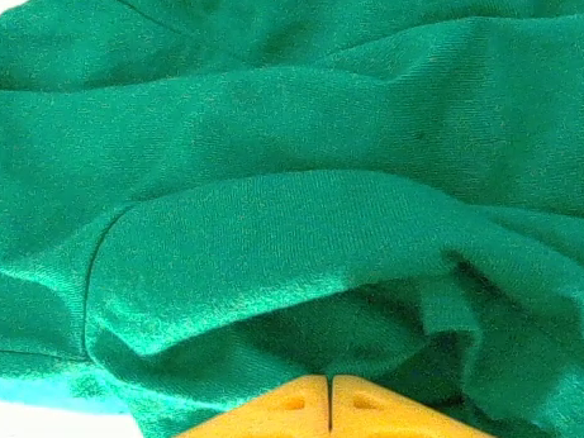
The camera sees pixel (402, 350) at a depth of 94 mm.
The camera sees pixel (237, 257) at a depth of 94 mm.
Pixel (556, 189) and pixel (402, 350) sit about 45 mm from each other.
